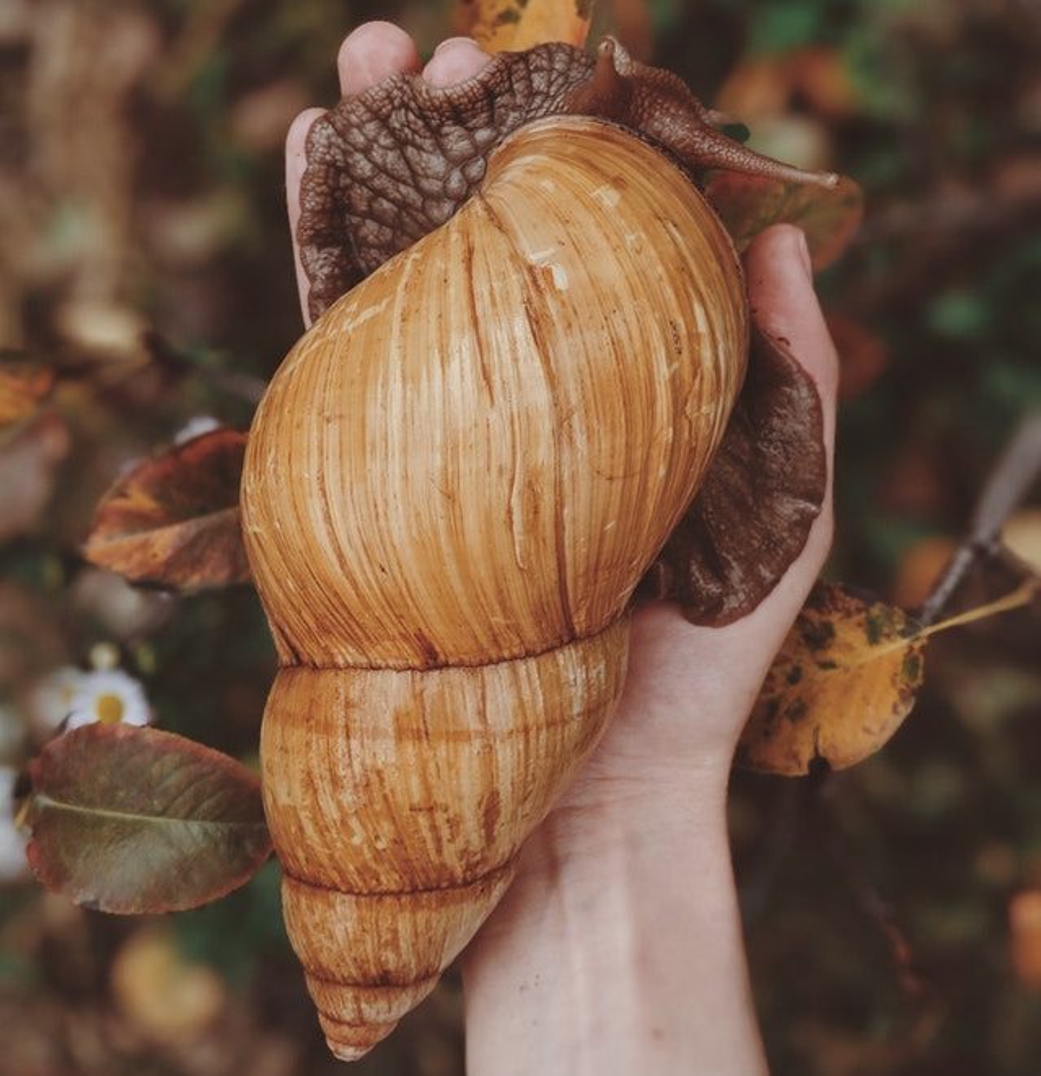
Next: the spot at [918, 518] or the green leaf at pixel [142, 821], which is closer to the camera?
The green leaf at pixel [142, 821], it seems.
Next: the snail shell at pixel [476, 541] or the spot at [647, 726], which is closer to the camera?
The snail shell at pixel [476, 541], it seems.
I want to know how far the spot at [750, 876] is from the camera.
The camera is 597 mm from the spot at [750, 876].
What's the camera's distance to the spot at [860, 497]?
It's roughly 601 mm from the lens.
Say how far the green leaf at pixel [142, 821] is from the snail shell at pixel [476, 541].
They're about 108 mm apart.
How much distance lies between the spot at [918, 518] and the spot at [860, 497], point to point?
I get 21 mm.
